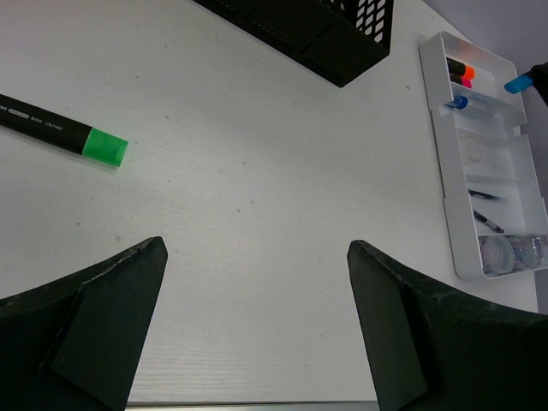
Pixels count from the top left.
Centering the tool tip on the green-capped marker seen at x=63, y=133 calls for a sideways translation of 167 millimetres to the left.
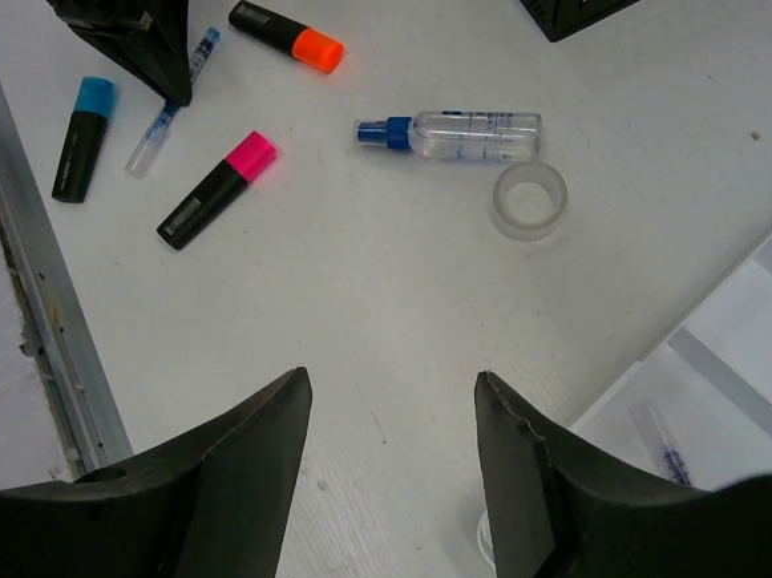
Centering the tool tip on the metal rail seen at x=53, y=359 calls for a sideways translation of 258 millimetres to the left.
